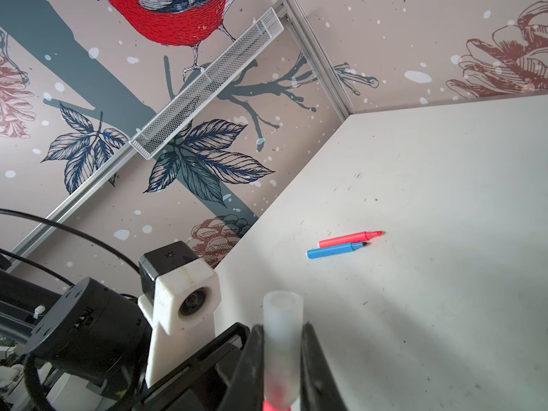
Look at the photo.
Locate the translucent whitish pen cap and estimate the distance from the camera (inches). Answer "none" if you can't see it.
=> [282, 340], 3.3 inches
At which pixel can you see the blue pen, and how far away, in inches? Answer "none" if you can't see it.
=> [336, 249], 16.6 inches
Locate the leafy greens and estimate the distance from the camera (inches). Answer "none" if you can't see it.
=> none
Which is closer: pixel [321, 134], pixel [280, 363]? Reply in plain English.
=> Going with pixel [280, 363].
Tell me the distance from the viewpoint to pixel [290, 231]. Report lengths in inches. Reply in plain English.
=> Looks like 22.4 inches.
